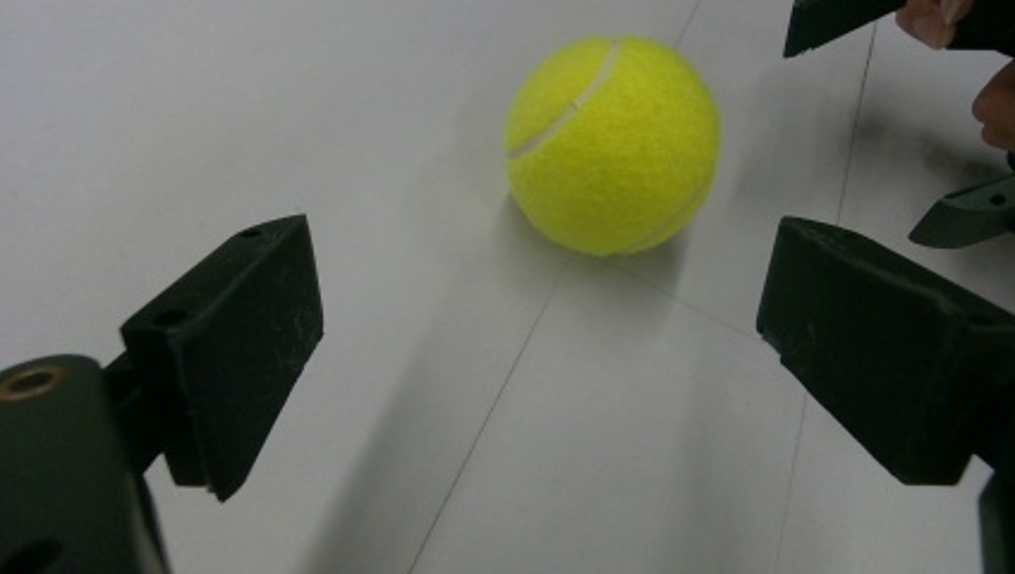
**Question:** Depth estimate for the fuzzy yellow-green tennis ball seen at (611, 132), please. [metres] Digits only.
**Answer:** 0.136

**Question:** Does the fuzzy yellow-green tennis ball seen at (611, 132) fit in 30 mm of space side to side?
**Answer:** no

